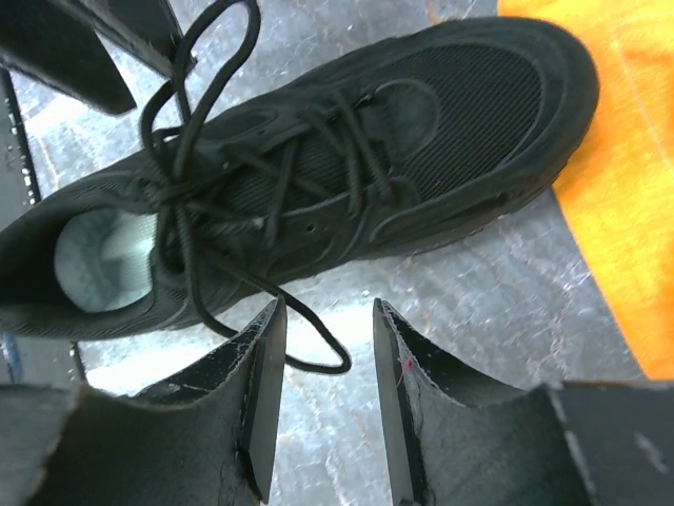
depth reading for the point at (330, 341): 240 millimeters.
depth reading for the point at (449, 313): 223 millimeters.
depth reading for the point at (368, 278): 234 millimeters.
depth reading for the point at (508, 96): 147 millimeters.
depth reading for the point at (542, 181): 169 millimeters.
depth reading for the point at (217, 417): 61 millimeters.
